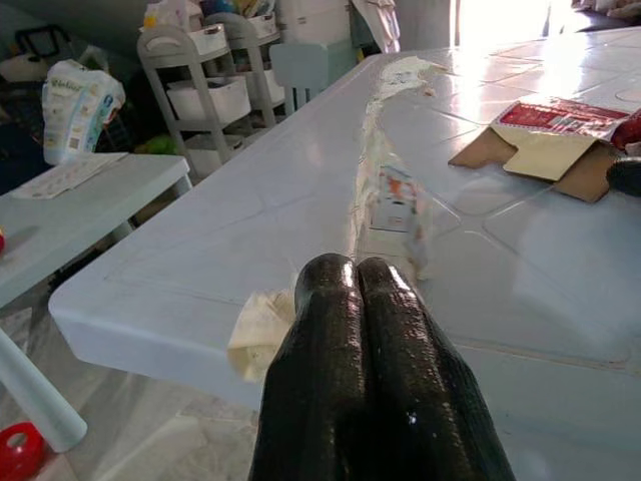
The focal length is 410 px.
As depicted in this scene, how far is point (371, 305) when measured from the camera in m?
0.075

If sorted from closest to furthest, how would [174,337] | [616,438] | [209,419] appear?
1. [616,438]
2. [174,337]
3. [209,419]

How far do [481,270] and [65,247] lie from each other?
996mm

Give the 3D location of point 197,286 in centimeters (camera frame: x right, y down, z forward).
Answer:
(-7.8, 2.9, 25.5)

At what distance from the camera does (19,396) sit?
0.930 metres

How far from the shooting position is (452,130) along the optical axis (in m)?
0.413

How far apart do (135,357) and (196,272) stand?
6.3 cm

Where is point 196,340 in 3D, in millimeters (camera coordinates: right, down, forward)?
(-65, 52, 212)

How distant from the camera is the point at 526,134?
1.023 feet

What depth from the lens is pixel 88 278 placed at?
0.931 ft

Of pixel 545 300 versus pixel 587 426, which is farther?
pixel 545 300

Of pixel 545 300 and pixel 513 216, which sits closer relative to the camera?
pixel 545 300

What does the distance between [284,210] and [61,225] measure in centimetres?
93.5

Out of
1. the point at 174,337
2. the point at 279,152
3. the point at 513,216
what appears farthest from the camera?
the point at 279,152

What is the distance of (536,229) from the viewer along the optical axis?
245 millimetres

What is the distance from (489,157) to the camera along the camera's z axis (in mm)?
326

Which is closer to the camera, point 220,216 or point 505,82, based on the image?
point 220,216

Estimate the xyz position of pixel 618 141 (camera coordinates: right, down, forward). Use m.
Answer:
(0.197, -0.065, 0.267)

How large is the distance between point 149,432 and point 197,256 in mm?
945

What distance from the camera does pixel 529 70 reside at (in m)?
0.563

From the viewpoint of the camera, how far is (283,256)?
0.267 metres

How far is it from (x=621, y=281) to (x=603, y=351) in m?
0.051

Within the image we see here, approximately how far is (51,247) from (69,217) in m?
0.138
